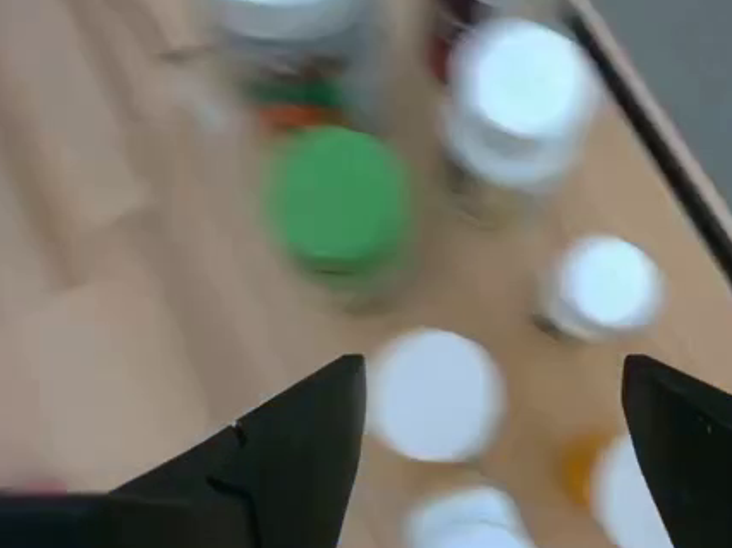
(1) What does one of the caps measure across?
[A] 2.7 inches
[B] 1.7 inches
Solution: [B] 1.7 inches
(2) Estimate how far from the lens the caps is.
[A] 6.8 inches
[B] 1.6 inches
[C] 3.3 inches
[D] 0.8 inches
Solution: [A] 6.8 inches
